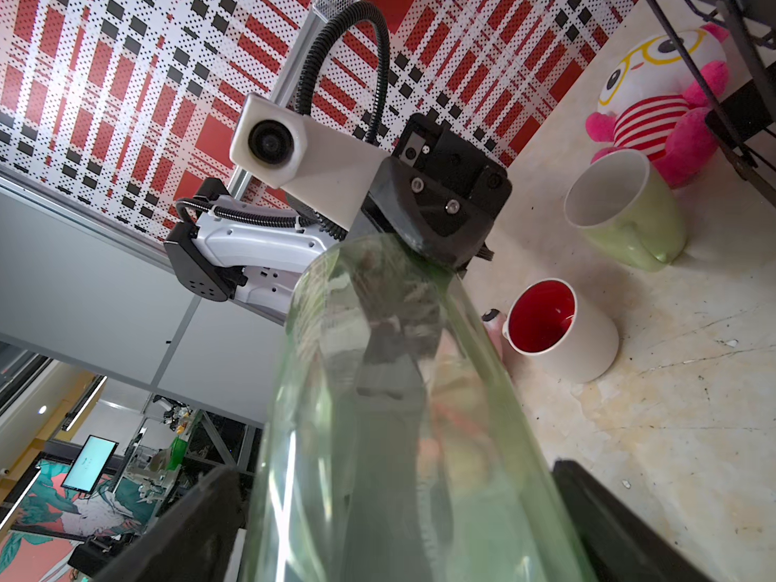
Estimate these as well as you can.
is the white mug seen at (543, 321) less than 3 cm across no
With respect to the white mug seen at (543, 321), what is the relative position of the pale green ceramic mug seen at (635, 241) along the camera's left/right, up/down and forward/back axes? 4.9 cm right, 7.4 cm up, 8.3 cm back
